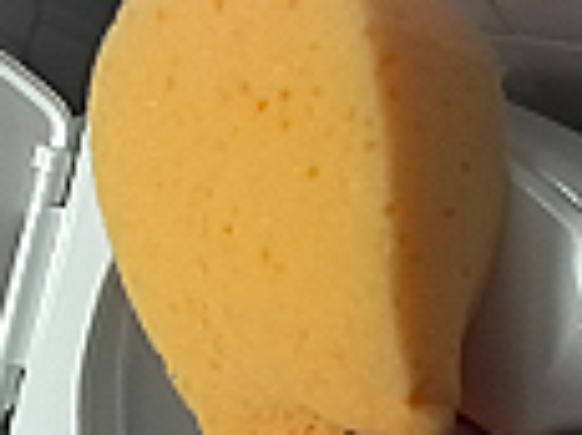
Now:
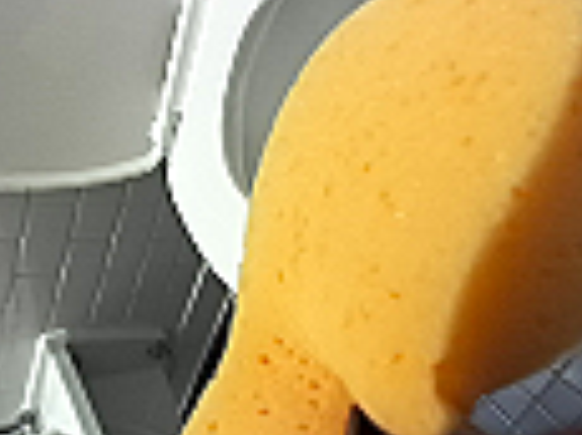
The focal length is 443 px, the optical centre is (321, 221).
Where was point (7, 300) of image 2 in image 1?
out of view
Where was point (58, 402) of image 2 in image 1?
out of view
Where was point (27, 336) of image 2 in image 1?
out of view
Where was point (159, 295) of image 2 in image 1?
out of view
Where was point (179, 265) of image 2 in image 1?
out of view
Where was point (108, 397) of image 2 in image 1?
out of view
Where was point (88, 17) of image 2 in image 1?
out of view
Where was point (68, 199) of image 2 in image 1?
out of view
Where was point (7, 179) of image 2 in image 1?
out of view
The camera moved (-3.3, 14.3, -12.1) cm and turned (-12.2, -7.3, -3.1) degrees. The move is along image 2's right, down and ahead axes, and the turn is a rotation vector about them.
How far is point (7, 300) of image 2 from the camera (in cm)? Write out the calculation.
Same point in image 1: out of view, so can't triangulate
Depth by eye ≈ 82.4 cm
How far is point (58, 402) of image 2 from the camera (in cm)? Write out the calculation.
Same point in image 1: out of view, so can't triangulate
Depth by eye ≈ 84.8 cm
